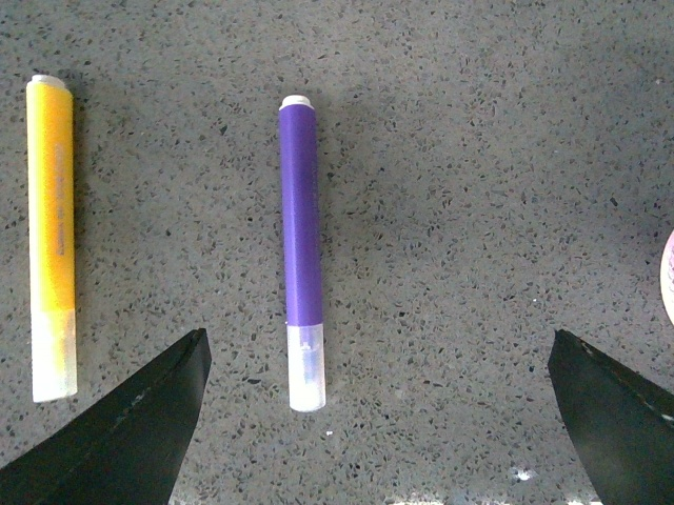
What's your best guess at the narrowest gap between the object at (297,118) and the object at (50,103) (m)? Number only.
0.09
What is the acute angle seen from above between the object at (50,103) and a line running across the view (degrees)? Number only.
88
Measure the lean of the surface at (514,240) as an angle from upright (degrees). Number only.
90
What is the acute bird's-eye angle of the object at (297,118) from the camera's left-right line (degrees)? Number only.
87
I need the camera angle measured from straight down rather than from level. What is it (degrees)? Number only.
6
